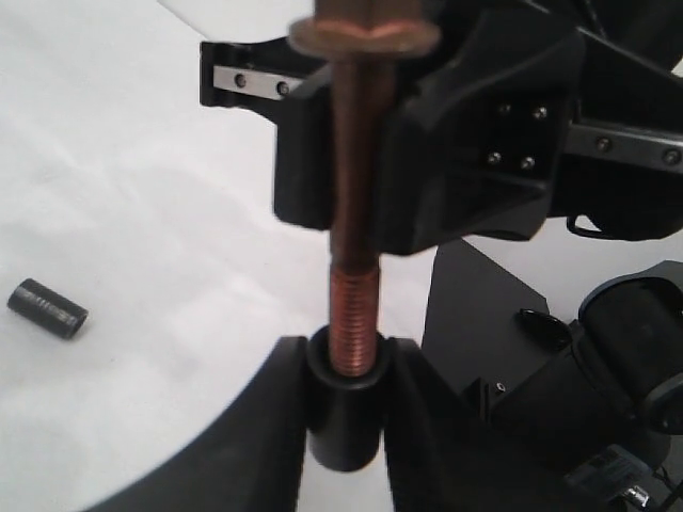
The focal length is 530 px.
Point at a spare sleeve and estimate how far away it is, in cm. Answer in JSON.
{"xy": [46, 307], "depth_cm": 25.6}
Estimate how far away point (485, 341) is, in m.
0.488
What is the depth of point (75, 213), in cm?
32.1
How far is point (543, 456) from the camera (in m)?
0.363
